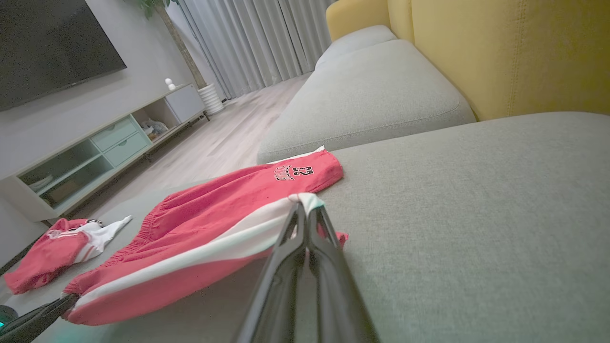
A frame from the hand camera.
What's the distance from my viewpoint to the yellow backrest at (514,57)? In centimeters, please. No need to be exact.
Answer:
Maybe 39 centimeters.
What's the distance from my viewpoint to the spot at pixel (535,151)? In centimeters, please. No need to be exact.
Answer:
Maybe 26 centimeters.
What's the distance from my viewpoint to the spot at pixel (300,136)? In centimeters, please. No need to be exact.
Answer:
Maybe 62 centimeters.
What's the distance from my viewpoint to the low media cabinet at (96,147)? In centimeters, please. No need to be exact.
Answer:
Maybe 182 centimeters.
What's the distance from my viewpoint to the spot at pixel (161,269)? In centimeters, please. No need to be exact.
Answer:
Maybe 20 centimeters.
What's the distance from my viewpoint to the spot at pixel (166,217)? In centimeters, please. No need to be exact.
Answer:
Maybe 33 centimeters.
